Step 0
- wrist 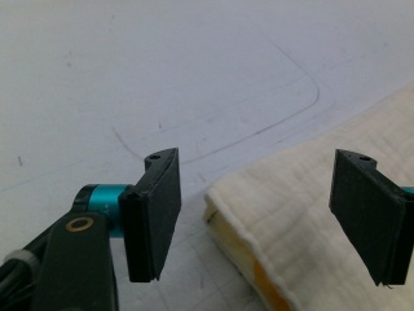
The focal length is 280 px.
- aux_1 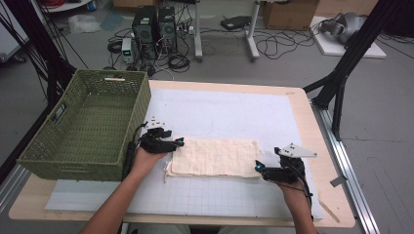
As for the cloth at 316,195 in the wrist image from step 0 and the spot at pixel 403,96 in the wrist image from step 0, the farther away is the spot at pixel 403,96 in the wrist image from step 0.
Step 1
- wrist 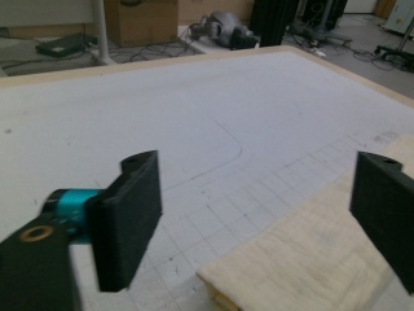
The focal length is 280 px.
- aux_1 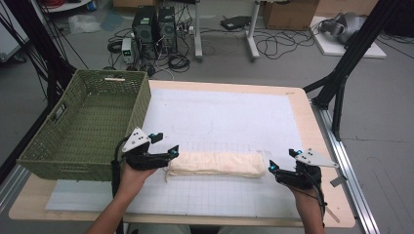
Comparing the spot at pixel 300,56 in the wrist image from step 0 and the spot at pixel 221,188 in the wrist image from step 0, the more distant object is the spot at pixel 300,56 in the wrist image from step 0.
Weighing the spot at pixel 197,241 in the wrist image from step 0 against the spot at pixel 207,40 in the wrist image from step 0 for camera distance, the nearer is the spot at pixel 197,241 in the wrist image from step 0.
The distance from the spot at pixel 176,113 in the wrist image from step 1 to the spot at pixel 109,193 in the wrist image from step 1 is 0.267 m.
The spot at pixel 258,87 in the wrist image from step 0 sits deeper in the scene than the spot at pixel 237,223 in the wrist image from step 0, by 0.075 m.
